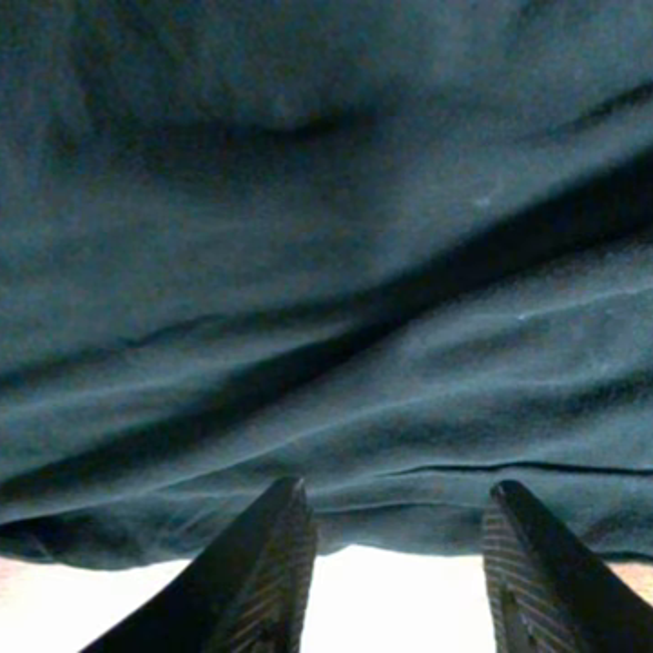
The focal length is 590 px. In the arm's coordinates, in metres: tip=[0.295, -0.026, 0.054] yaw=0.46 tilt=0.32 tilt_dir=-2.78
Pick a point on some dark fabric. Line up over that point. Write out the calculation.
Dark fabric: at (414, 251)
Where the gripper would land: (475, 366)
Gap right in the image ~ -0.017 m
Gap up in the image ~ 0.029 m
Image right, in the arm's axes = (cos(yaw), sin(yaw)) = (cos(0.46), sin(0.46)) = (0.896, 0.444)
Image up, in the arm's axes = (-sin(yaw), cos(yaw)) = (-0.444, 0.896)
Move = gap right * image right + gap up * image up = -0.017 * (0.896, 0.444) + 0.029 * (-0.444, 0.896) = (-0.028, 0.018) m
New position = tip + move = (0.295, -0.026) + (-0.028, 0.018) = (0.267, -0.008) m
Length of the move = sqrt((-0.028)**2 + 0.018**2) = 0.033 m
Already lined up (within 0.02 m)? 0.033 >= 0.02, so no
